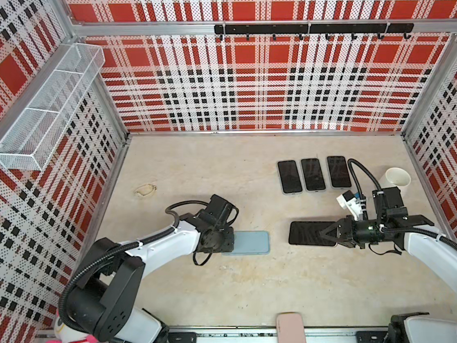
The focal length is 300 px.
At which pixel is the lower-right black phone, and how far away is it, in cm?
(312, 170), 117.6 cm
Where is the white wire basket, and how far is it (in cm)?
(31, 136), 70.8 cm
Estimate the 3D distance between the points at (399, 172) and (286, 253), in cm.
46.2
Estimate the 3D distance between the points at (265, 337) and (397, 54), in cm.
96.2
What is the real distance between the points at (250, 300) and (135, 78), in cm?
83.6
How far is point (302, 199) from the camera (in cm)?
104.7
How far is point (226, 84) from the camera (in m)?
1.11
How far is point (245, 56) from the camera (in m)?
1.01
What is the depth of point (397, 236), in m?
0.64
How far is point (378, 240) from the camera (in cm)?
74.1
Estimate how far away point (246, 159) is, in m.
1.15
